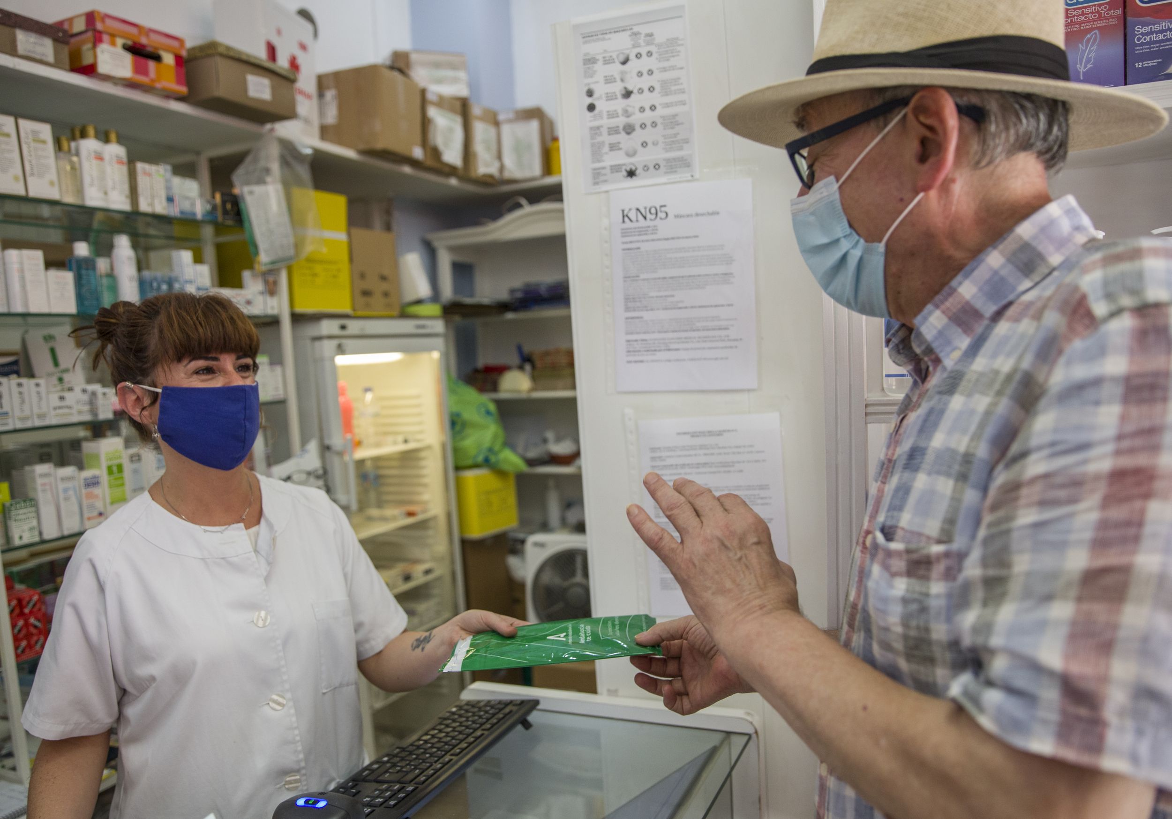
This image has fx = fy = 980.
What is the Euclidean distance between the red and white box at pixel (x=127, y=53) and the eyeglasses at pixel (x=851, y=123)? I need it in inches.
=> 53.7 in.
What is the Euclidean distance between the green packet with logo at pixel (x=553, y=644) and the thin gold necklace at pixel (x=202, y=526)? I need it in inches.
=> 18.9 in.
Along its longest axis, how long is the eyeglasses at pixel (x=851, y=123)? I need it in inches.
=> 6.6 in.
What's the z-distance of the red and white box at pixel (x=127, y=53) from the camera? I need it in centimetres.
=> 165.1 cm.
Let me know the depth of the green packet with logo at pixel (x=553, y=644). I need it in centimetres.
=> 92.4 cm.
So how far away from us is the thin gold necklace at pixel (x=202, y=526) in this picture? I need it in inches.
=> 45.1 in.
